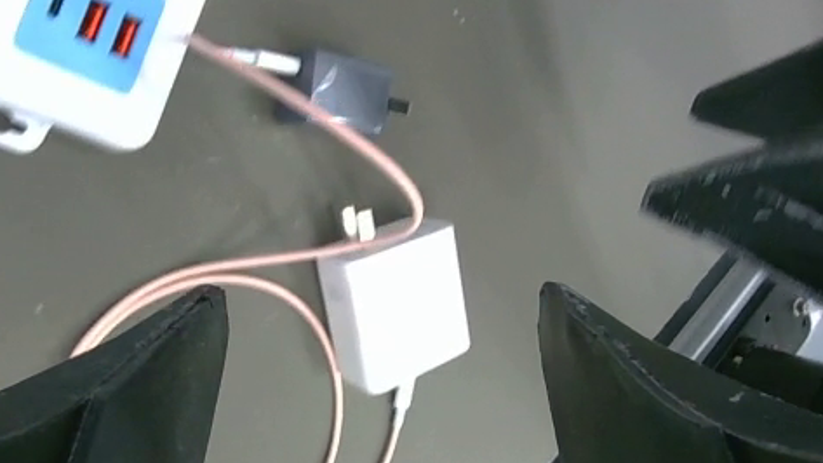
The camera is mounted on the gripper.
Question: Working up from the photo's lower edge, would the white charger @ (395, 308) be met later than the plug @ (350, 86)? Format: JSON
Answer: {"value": "no"}

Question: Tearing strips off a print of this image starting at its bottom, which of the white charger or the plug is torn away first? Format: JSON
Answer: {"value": "the white charger"}

